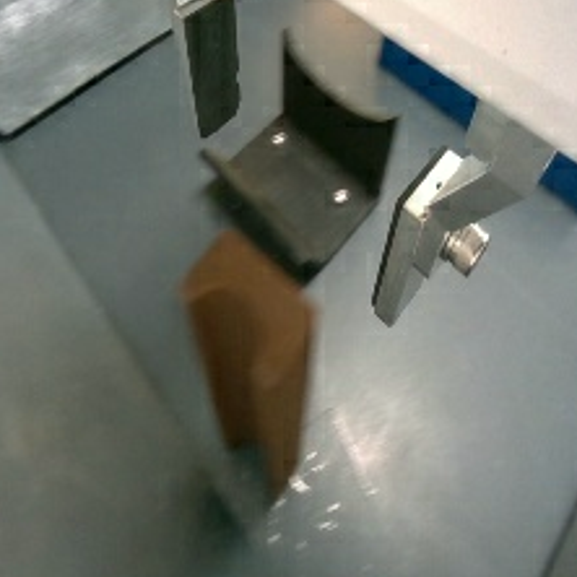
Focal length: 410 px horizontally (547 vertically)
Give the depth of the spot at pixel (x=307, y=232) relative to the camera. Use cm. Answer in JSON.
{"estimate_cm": 33.9}
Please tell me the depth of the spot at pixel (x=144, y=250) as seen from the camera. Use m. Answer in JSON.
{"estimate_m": 0.338}
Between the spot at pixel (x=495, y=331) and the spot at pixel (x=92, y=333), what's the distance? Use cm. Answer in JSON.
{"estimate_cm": 29.8}
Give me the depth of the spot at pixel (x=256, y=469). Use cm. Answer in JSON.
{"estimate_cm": 27.1}
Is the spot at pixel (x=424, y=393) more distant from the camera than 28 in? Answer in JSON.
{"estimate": false}
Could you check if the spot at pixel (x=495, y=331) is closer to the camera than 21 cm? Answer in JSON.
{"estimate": false}
